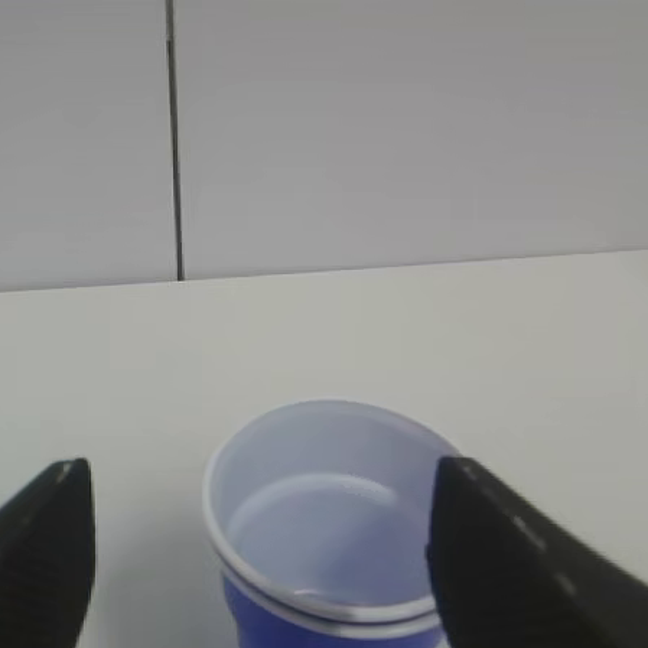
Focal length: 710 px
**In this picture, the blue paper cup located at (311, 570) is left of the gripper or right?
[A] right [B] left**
[A]

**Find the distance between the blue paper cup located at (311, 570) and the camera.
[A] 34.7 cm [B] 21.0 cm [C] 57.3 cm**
[B]

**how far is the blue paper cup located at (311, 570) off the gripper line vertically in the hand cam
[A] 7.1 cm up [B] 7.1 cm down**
[B]

